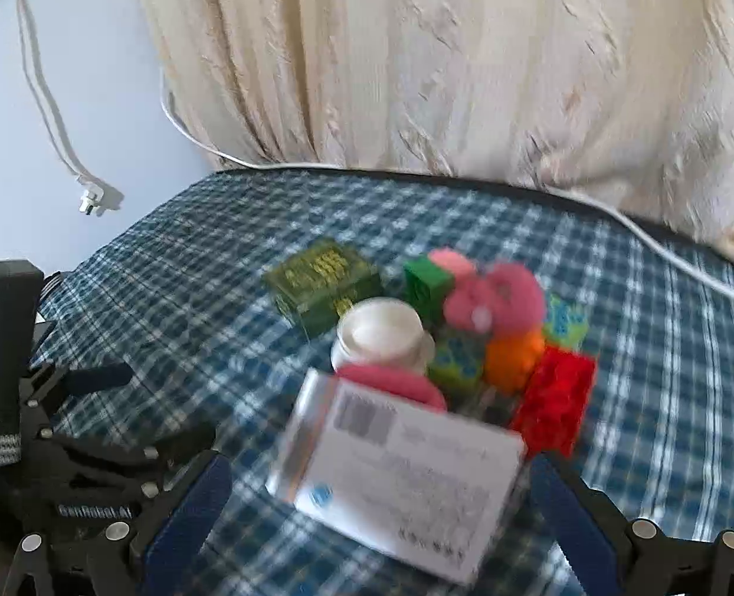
How far does the spot at [538, 357] lie from the point of view of this shot?

7.1 inches

Work out how far the spot at [600, 387] is from the camera's viewpoint.

7.1 inches

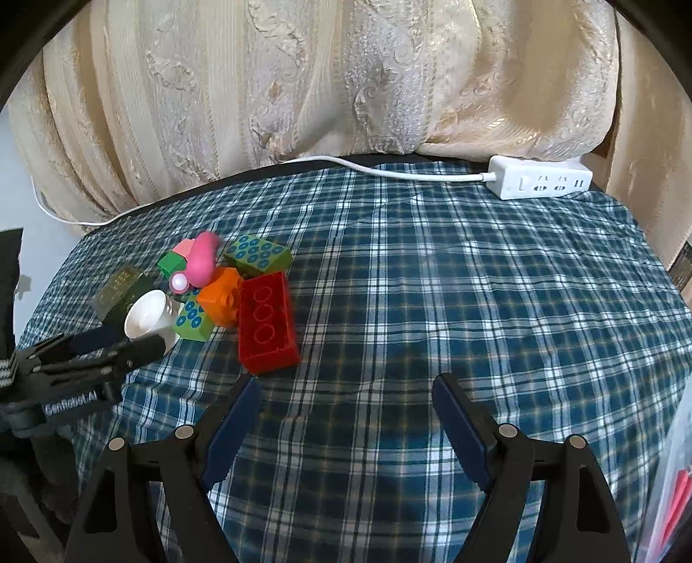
How far does the spot at [222, 330] lie from the point of view of this shot?

7.2 inches

Work out how far the spot at [177, 286] is from the camera's viewpoint.

5.9 inches

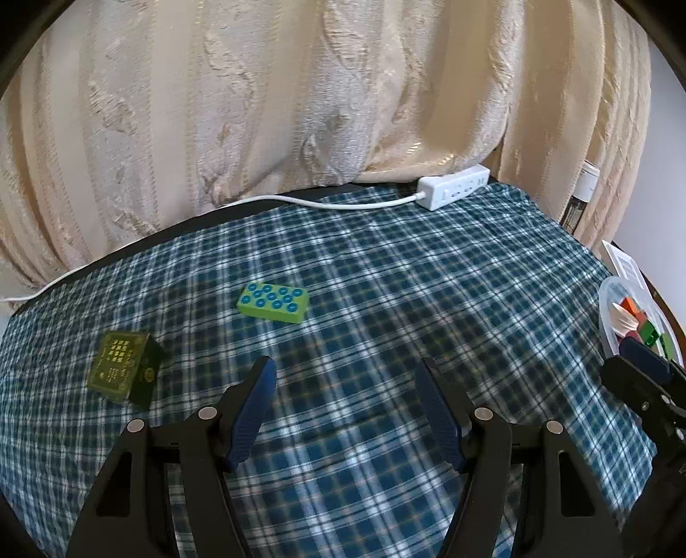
How far does the spot at [298, 222] lie from the point of view of this shot?

13.5 inches

Work out how far the spot at [270, 440] is from the camera's viewpoint.

6.3 inches

